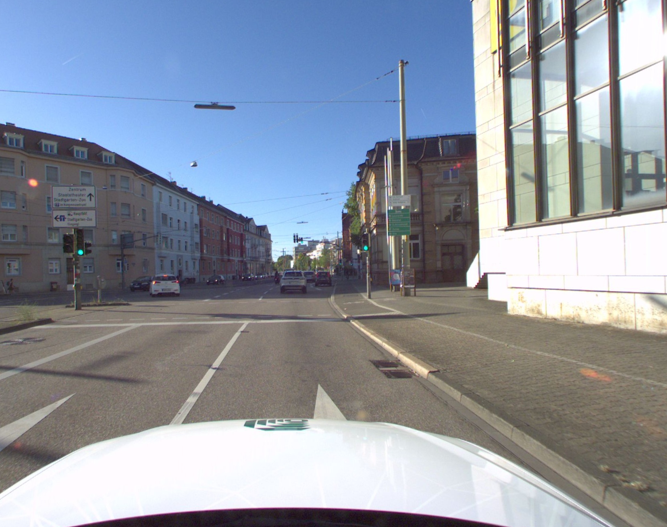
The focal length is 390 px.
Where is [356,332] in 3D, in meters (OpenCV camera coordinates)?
(0.49, 1.68, 9.76)

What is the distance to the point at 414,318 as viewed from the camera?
11243 mm

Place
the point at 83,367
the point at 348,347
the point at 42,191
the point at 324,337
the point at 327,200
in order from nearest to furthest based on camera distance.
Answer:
the point at 83,367
the point at 348,347
the point at 324,337
the point at 327,200
the point at 42,191

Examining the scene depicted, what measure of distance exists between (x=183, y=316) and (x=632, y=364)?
11.0 m

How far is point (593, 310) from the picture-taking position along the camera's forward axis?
9.55 m

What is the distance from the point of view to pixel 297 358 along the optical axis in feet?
22.4

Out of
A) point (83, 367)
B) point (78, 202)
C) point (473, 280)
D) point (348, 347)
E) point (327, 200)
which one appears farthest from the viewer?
point (327, 200)

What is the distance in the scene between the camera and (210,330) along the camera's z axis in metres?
9.73

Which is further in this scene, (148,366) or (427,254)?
(427,254)

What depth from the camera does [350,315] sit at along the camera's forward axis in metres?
12.8

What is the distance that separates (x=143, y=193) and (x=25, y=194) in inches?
597

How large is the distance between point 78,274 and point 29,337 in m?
39.5

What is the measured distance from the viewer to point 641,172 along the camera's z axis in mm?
16897

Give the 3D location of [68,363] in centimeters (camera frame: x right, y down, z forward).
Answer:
(-443, 166, 588)

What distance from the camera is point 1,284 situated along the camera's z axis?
3465 centimetres

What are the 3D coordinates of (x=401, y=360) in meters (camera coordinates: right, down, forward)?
(1.10, 1.64, 6.91)

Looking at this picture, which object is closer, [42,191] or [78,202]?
[78,202]

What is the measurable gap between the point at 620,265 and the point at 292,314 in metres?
8.60

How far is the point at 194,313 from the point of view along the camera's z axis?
13.3m

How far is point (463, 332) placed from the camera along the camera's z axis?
8.88m

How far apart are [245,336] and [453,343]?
4.39 metres

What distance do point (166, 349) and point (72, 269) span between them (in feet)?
141

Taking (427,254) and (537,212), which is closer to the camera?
(537,212)
